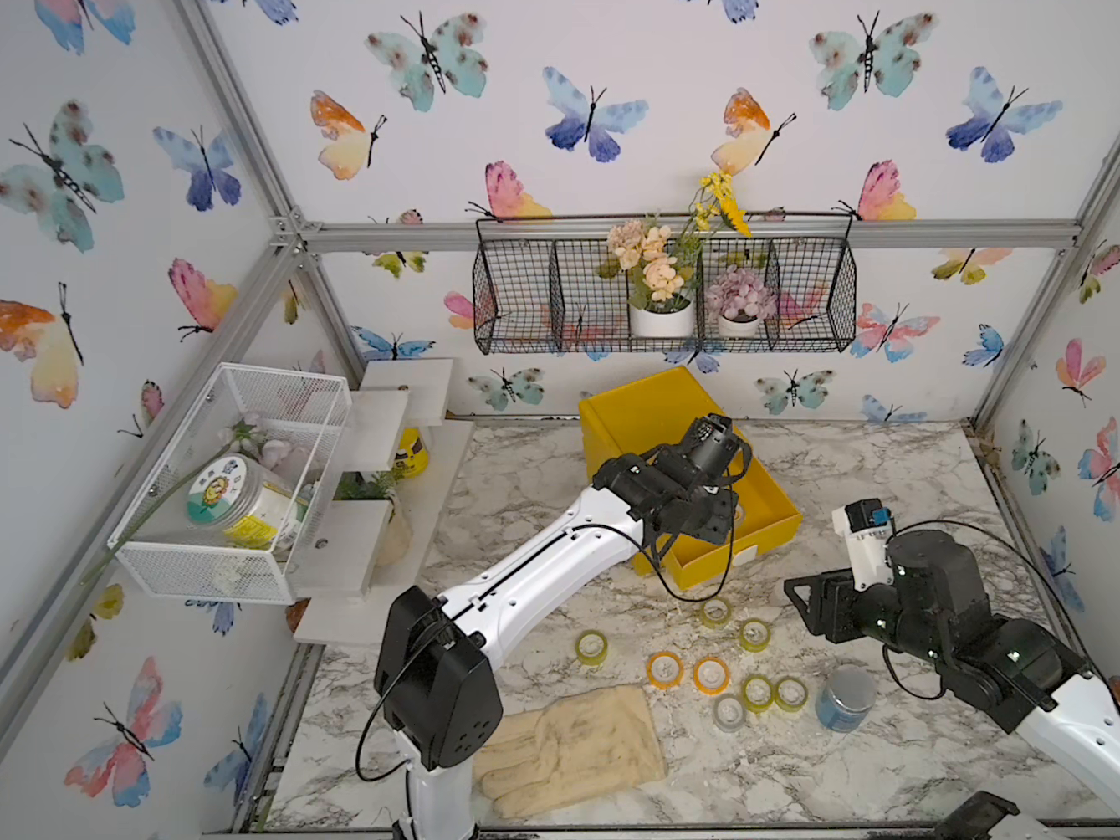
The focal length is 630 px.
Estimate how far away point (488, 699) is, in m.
0.49
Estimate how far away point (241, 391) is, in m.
0.78
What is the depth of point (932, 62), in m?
0.80
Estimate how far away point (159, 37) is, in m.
0.72
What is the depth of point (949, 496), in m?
1.13
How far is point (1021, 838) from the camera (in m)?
0.62
